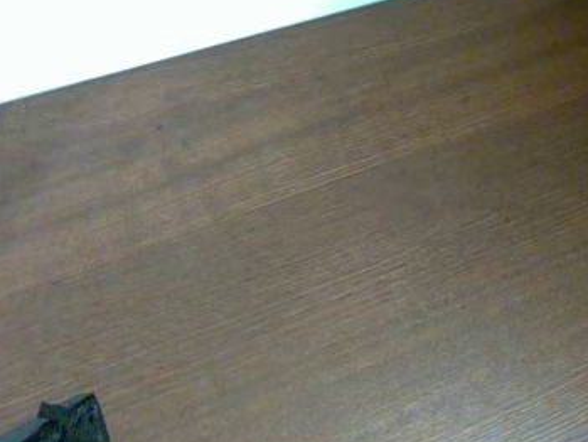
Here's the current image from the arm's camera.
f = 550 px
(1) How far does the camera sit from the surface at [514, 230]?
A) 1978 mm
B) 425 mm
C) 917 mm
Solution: B
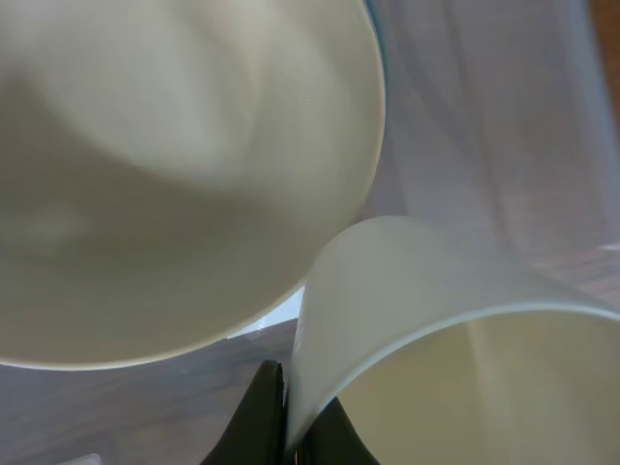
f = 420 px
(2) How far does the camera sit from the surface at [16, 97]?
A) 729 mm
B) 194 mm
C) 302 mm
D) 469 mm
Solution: B
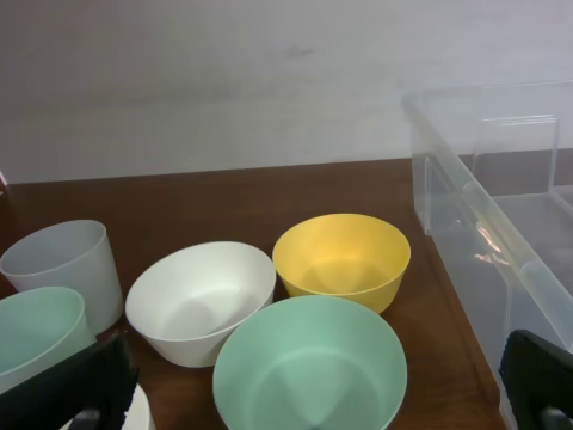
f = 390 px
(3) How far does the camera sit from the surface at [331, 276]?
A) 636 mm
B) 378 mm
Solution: B
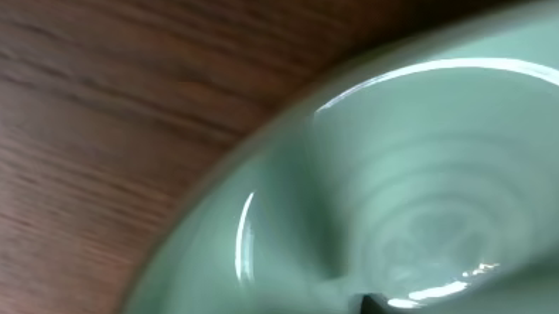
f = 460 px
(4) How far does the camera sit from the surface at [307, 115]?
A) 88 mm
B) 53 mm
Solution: A
